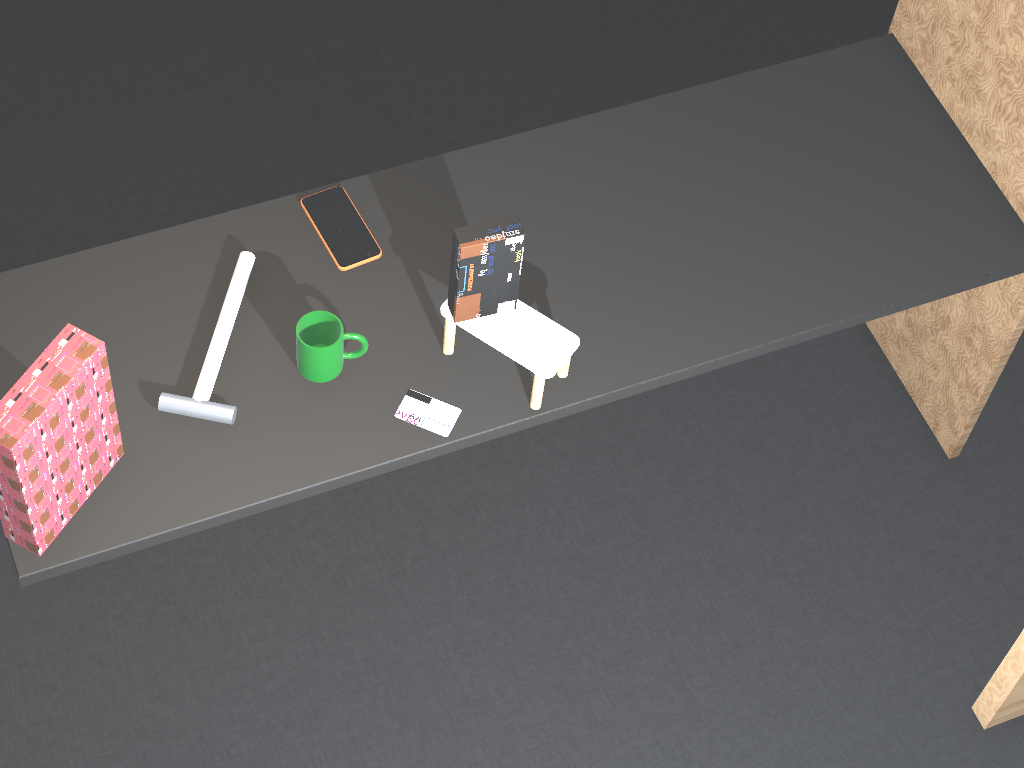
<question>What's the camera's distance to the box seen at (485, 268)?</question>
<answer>approximately 2.73m</answer>
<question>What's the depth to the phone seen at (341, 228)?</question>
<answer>approximately 3.02m</answer>
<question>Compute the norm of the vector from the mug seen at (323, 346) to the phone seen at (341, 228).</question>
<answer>approximately 0.22m</answer>
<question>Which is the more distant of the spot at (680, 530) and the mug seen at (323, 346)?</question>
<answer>the spot at (680, 530)</answer>
